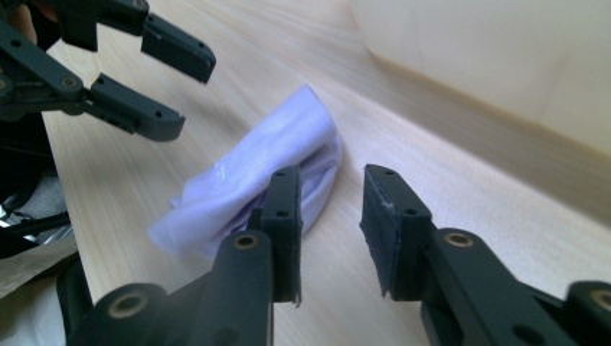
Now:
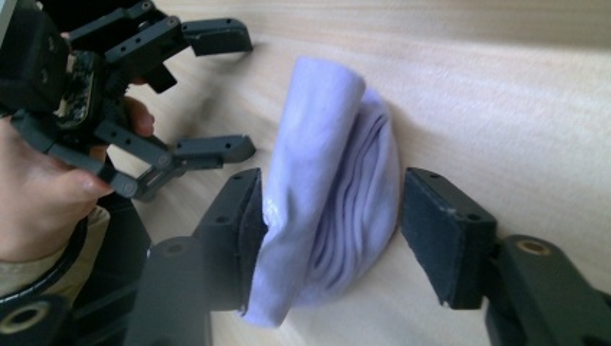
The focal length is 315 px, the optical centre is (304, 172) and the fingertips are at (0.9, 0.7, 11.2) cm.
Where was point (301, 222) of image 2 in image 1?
[237, 196]
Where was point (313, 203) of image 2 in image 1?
[252, 189]
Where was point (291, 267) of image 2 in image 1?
[212, 221]
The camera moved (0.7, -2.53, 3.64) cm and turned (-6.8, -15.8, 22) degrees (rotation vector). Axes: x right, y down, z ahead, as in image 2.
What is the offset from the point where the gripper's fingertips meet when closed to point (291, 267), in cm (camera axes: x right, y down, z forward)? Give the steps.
Match in image 1: (212, 221)
Lens distortion: small
With the camera's turn undone = (212, 221) rotated by (6.8, 15.8, -22) degrees = (317, 196)
Shift in y = 196 - 267 = -71 px
Pixels from centre = 196 - 172 = 24 px
Depth = (focal length * move down - pixels from centre * move ahead) / shift = (315 * (-2.53) - 24 * 3.64) / (-71) = (-796.95 - 87.36) / (-71) = -884.31 / (-71) = 12.5 cm
Right of the camera = (x - centre x) * depth / focal length = (291 - 304) * 12.5 / 315 = -0.5 cm
Down from the camera = (y - centre y) * depth / focal length = (267 - 172) * 12.5 / 315 = 3.8 cm
Offset = (right, down, depth) - fingertips = (-0.5, 3.8, 12.5) - (0.9, 0.7, 11.2) = (-1.4, 3.1, 1.3) cm
If I closed now, would that point be between the fingertips? no
